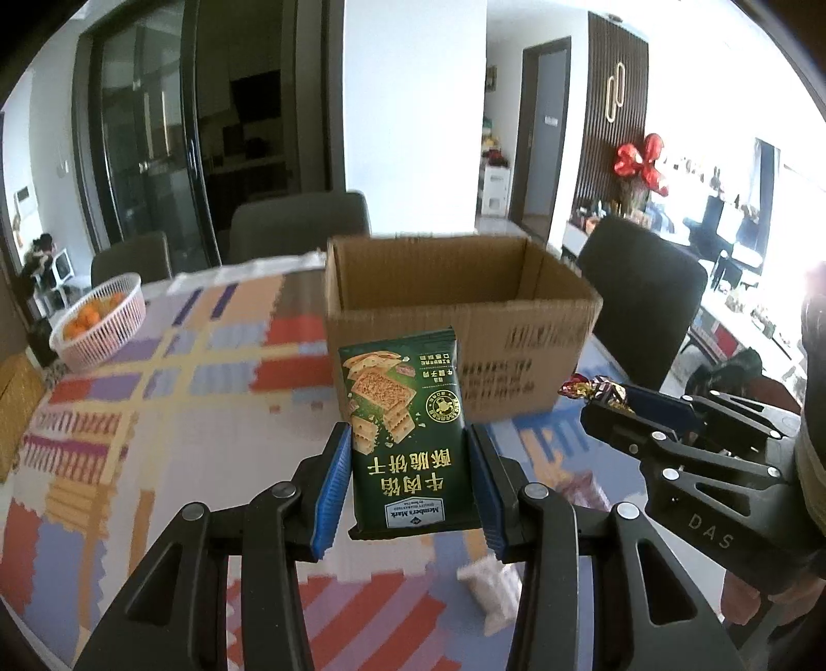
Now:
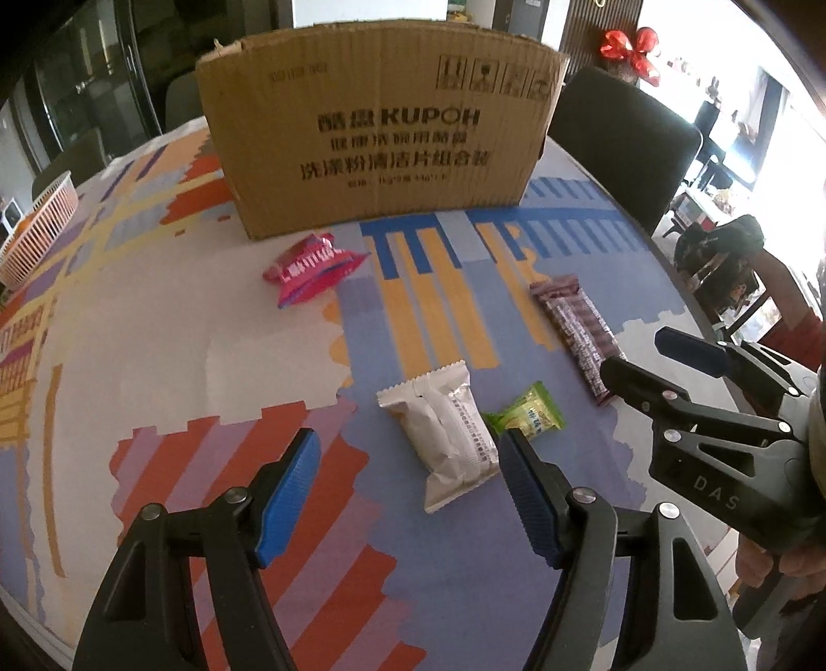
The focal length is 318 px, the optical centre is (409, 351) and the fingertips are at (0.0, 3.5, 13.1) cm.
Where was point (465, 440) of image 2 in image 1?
[510, 595]
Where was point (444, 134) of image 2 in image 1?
[505, 377]
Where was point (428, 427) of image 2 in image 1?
[489, 592]
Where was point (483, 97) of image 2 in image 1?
[536, 350]
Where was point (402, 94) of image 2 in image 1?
[480, 354]
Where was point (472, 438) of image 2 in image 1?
[514, 593]
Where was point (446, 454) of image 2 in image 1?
[500, 605]
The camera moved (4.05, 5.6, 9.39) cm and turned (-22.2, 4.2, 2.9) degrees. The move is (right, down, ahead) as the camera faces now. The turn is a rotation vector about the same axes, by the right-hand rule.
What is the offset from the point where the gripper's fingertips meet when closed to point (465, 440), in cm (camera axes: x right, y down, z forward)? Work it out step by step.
Match in image 1: (510, 595)
Lens distortion: too large to triangulate
Depth ~ 13.2 cm
Right of the camera = (x - centre x) * depth / focal length = (465 - 409) * 13.2 / 318 = 2.3 cm
Down from the camera = (y - centre y) * depth / focal length = (440 - 351) * 13.2 / 318 = 3.7 cm
Offset = (right, down, depth) - fingertips = (2.3, 3.7, 13.2) - (0.0, 3.5, 13.1) = (2.3, 0.2, 0.1) cm
Between the fingers? maybe
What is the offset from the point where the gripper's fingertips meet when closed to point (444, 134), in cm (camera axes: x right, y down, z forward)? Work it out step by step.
Match in image 1: (505, 377)
Lens distortion: too large to triangulate
Depth ~ 17.3 cm
Right of the camera ~ 2.3 cm
Down from the camera ~ -14.2 cm
Offset = (right, down, depth) - fingertips = (2.3, -14.2, 17.3) - (0.0, 3.5, 13.1) = (2.3, -17.7, 4.2) cm
Between the fingers? no
